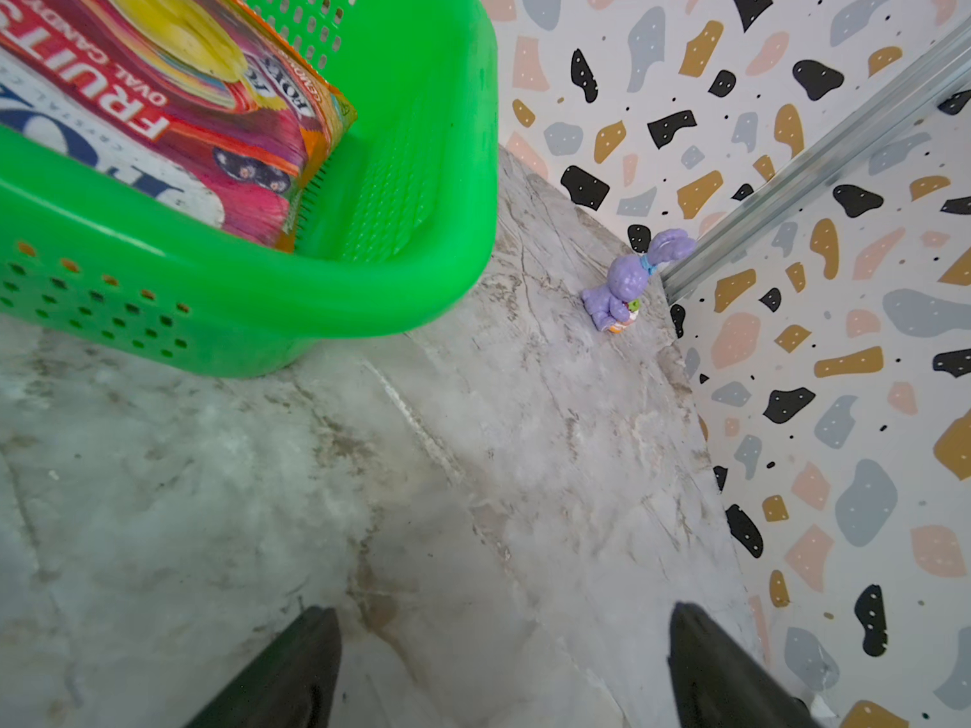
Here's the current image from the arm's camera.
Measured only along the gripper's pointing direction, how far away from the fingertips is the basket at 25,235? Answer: 7 mm ahead.
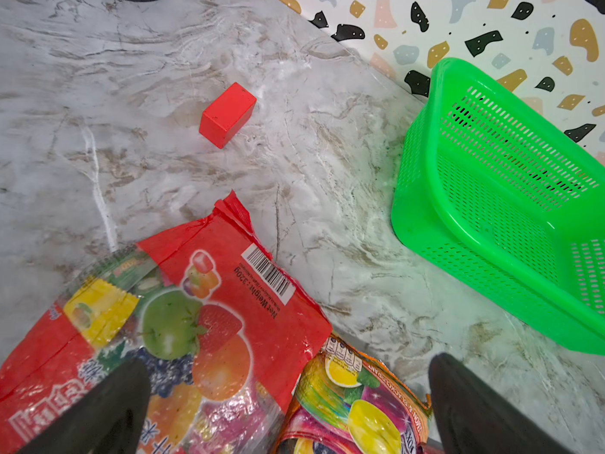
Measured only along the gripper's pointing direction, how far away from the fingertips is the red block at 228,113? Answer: 221 mm ahead.
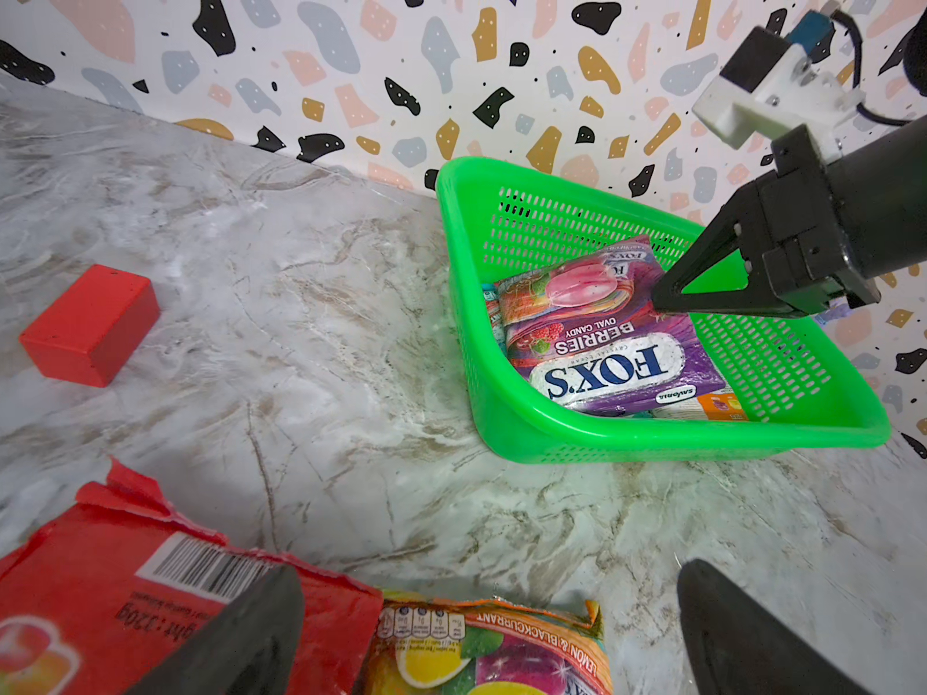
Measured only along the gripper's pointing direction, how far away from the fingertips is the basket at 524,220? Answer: 318 mm ahead.
